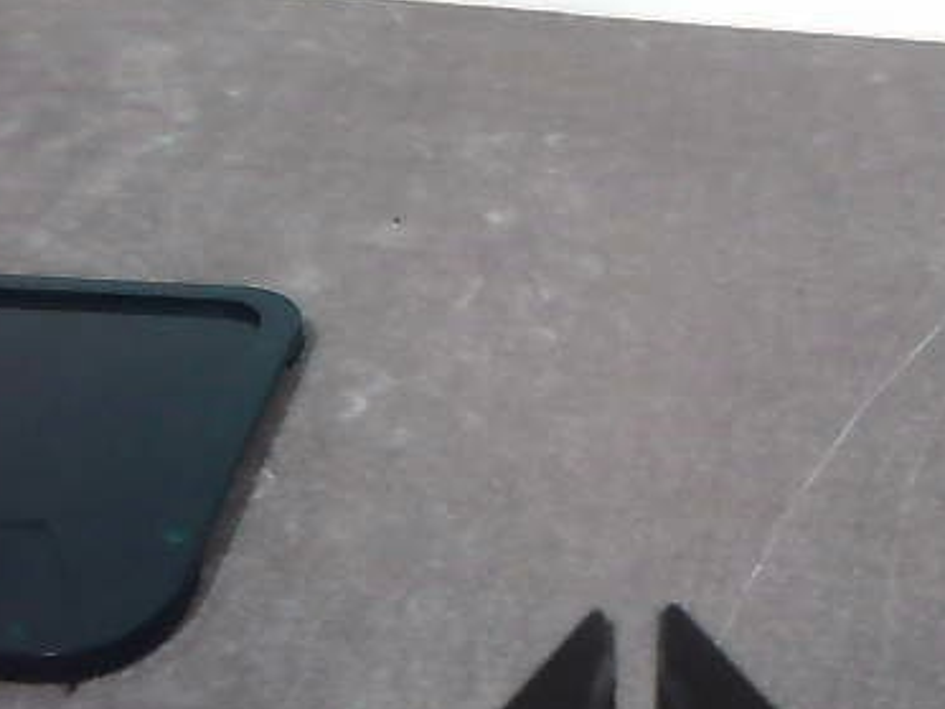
Q: how much to nudge the hand left or right for the tray at (3, 466)
[meters] Number only. Positive means left.
A: 0.168
Q: Forward distance along the gripper's pointing direction, fingertips to the tray at (3, 466) in meters? Number only.
A: 0.174
